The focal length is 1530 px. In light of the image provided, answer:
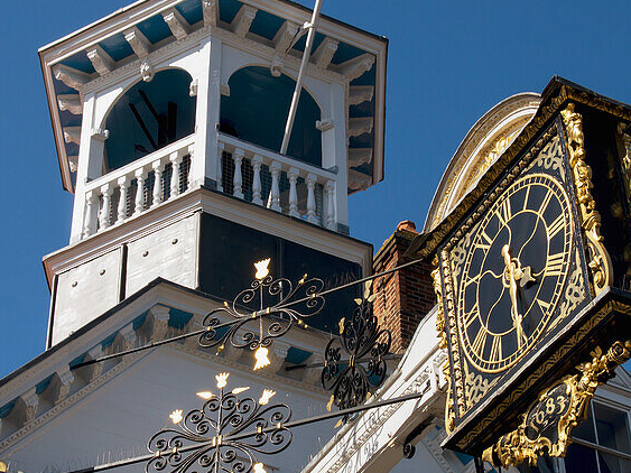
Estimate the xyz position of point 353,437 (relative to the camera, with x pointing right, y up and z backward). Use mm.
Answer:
(398, -2098, -15936)

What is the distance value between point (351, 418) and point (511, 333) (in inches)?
157

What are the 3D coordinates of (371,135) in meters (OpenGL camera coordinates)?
(0.97, 1.76, -26.63)

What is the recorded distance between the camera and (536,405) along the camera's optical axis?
13047 mm

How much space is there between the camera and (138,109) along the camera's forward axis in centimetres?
2582

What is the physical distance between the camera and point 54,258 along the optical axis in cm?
2284

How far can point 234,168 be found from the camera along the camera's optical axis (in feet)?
75.4

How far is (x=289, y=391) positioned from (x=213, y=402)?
3.05 m

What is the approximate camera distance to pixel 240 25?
971 inches

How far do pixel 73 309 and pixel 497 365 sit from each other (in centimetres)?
1036

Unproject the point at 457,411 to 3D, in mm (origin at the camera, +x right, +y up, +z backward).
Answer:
(1260, -1553, -13555)

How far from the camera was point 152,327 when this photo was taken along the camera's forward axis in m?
18.6

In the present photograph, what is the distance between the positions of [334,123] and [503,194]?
35.6 feet

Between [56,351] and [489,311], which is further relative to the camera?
[56,351]

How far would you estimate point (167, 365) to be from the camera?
61.1ft

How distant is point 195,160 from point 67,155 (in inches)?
193

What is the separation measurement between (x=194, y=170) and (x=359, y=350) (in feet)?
23.5

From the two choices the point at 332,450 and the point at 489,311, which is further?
the point at 332,450

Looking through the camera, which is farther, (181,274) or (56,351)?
(181,274)

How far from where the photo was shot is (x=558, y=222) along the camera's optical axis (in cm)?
1316

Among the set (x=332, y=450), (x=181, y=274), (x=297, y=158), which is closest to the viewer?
(x=332, y=450)

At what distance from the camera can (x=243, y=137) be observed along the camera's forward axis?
87.2 ft

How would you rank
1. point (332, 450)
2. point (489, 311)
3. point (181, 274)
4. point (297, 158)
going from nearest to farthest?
point (489, 311) → point (332, 450) → point (181, 274) → point (297, 158)
